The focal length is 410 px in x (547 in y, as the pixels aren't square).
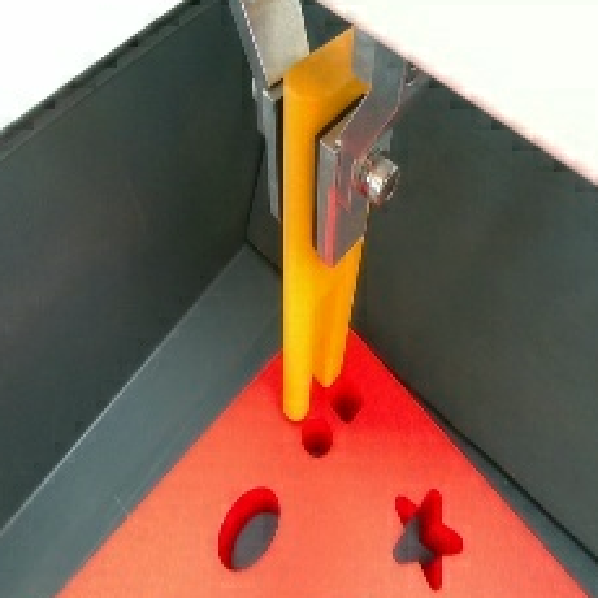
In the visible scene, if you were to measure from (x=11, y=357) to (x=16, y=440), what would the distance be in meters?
0.04

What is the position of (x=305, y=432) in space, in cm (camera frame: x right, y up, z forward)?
(0.4, -6.0, 24.4)

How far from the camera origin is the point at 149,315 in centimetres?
30.4

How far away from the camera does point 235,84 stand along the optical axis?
0.982 ft

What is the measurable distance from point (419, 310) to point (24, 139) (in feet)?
0.83

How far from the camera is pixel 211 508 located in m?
0.22

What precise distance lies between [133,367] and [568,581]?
0.29m

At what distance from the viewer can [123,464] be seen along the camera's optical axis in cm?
28.0

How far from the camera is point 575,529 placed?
0.25 meters

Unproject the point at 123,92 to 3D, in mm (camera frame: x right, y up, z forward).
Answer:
(-105, 93, 240)

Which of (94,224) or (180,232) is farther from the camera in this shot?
(180,232)

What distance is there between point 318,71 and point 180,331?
0.781 ft

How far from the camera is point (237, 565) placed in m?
0.25

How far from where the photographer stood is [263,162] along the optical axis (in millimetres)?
339

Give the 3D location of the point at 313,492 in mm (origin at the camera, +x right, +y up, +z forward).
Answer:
(8, -80, 224)

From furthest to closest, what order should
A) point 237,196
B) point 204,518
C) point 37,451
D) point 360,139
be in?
point 237,196
point 37,451
point 204,518
point 360,139

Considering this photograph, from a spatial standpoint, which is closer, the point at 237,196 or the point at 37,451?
the point at 37,451

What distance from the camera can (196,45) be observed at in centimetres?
26.6

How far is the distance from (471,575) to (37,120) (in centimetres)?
29.0

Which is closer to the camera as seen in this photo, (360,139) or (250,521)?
(360,139)

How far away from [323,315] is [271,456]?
78 mm

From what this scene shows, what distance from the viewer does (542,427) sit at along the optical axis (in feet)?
0.84

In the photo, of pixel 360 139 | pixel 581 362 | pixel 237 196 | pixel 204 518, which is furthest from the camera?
pixel 237 196
